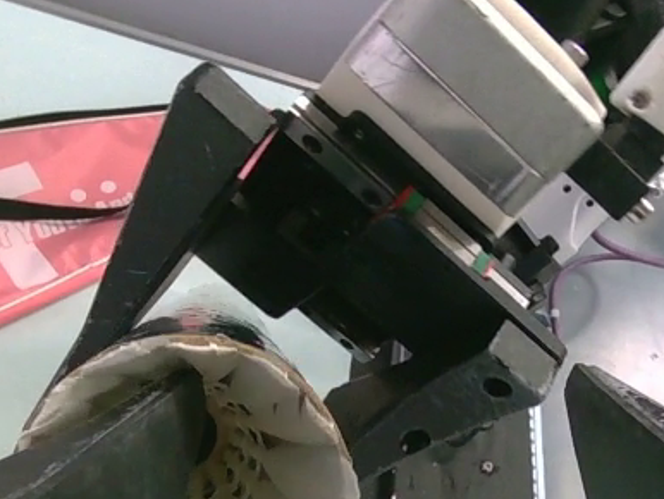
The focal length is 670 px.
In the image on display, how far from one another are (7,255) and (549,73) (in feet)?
1.60

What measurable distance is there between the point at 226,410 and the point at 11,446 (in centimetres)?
36.5

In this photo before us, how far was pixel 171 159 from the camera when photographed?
165 mm

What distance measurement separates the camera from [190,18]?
74.0cm

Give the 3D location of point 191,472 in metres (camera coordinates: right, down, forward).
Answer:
(-0.030, 0.048, 0.145)

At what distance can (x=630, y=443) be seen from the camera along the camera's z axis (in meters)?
0.10

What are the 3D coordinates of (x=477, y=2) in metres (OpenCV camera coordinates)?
(0.023, -0.040, 0.108)

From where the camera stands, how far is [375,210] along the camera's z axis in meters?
0.17

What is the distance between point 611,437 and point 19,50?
65.7cm

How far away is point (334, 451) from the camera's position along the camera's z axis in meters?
0.13

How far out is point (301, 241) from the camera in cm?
19.6

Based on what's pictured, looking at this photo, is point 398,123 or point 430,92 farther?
point 398,123

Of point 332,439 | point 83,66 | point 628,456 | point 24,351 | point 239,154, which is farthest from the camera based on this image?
point 83,66

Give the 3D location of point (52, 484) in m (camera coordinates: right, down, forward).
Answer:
(-0.036, 0.030, 0.087)

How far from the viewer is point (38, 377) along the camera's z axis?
47.5 centimetres

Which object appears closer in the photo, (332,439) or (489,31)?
(489,31)

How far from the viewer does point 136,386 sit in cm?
13.0

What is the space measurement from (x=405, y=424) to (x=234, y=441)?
0.05 meters

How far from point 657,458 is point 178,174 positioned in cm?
12.2

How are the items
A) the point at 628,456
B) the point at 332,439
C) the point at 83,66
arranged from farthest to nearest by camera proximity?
the point at 83,66, the point at 332,439, the point at 628,456

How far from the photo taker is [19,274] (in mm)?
505

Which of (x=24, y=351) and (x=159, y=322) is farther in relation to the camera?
(x=24, y=351)
